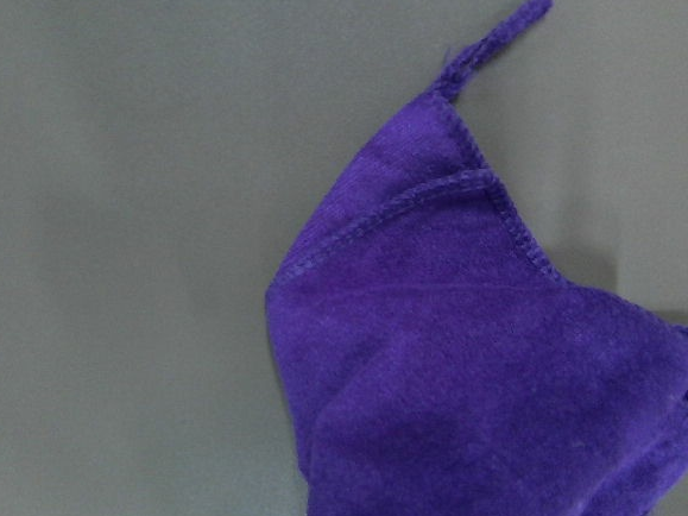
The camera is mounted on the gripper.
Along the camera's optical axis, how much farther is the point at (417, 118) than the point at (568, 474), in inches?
1.1 inches
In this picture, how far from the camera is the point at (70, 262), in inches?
7.2 inches
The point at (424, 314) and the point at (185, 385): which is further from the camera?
the point at (185, 385)
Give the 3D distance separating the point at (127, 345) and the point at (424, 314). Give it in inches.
4.1 inches
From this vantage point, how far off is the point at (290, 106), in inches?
7.1 inches
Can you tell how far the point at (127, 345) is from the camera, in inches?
7.6 inches
